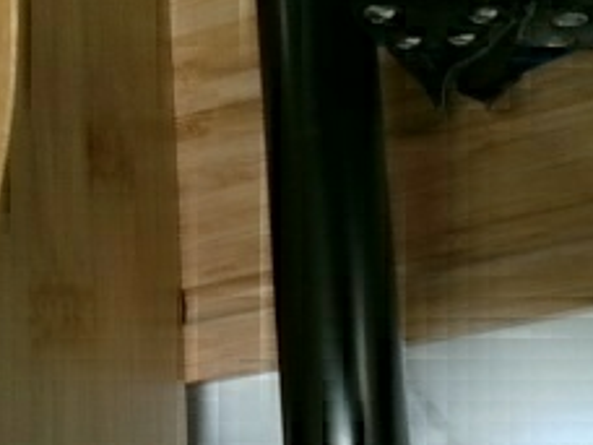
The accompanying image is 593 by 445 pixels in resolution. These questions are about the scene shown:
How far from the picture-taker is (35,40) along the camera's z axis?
14.7 cm

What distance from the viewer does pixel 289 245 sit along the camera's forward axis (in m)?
0.13

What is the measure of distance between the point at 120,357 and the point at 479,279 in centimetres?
8.7

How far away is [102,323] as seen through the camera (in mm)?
161

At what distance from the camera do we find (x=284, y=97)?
0.443 feet

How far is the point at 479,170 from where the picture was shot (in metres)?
0.20

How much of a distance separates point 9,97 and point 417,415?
0.400ft

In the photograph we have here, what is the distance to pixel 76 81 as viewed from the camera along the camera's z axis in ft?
0.53

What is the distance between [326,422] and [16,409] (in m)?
0.05

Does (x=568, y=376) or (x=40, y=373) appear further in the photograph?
(x=568, y=376)

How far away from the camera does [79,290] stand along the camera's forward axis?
15.2 cm

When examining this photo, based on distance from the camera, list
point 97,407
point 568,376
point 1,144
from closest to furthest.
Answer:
1. point 1,144
2. point 97,407
3. point 568,376

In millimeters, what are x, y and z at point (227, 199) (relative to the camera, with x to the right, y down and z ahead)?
(-18, -6, 208)

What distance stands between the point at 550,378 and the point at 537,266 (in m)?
0.03

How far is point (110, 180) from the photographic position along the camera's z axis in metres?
0.17

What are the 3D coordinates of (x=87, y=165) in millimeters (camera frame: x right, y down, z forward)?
(-42, -11, 162)

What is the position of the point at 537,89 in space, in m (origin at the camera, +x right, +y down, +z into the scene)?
(0.059, -0.032, 0.196)

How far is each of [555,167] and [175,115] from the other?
9.8 cm

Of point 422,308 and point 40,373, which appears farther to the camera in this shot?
point 422,308

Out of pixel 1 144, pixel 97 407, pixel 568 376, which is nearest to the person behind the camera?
pixel 1 144

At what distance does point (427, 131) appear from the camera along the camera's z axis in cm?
20.1

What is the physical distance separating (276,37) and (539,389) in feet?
0.36

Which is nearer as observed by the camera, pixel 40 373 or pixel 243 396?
pixel 40 373
